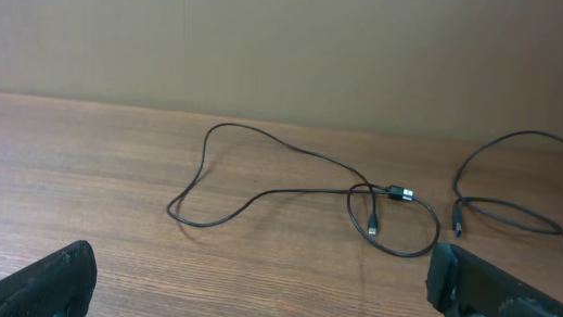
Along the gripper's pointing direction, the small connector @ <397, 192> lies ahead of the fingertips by 30.5 cm.
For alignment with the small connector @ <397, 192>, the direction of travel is right.
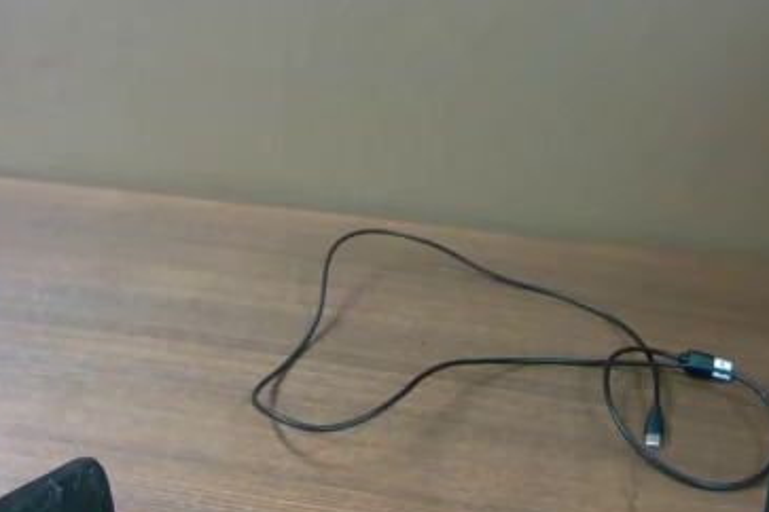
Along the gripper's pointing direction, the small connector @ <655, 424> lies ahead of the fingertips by 24.8 cm.
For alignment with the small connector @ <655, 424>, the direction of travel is right.
